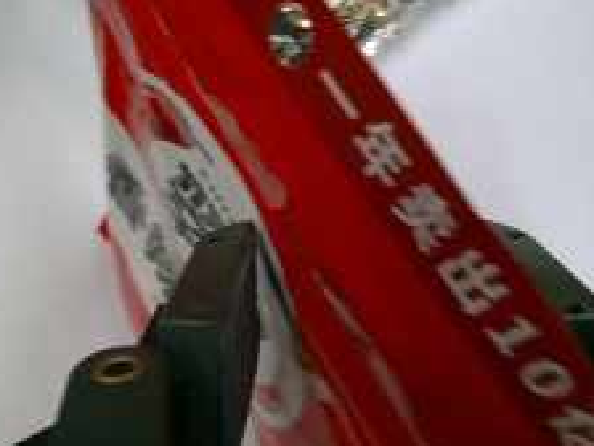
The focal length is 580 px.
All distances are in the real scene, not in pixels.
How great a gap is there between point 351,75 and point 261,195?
0.03 meters

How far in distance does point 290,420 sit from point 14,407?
0.626 feet

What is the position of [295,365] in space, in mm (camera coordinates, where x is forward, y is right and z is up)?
(94, 0, -23)

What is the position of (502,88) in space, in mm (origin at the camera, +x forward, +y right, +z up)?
(333, 120, 78)

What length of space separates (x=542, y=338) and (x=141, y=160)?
11.3cm

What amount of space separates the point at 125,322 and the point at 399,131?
0.749ft

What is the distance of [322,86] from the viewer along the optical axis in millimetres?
68

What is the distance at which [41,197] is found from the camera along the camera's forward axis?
11.21 inches

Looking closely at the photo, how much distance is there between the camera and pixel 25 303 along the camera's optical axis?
265mm

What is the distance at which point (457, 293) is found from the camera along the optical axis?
0.06 m

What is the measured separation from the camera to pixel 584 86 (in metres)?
0.34

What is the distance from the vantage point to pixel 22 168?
290mm

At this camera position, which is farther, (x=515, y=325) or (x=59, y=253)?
(x=59, y=253)

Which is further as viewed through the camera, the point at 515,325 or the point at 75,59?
the point at 75,59

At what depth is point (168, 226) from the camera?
0.15 metres

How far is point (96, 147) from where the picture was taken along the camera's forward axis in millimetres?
297
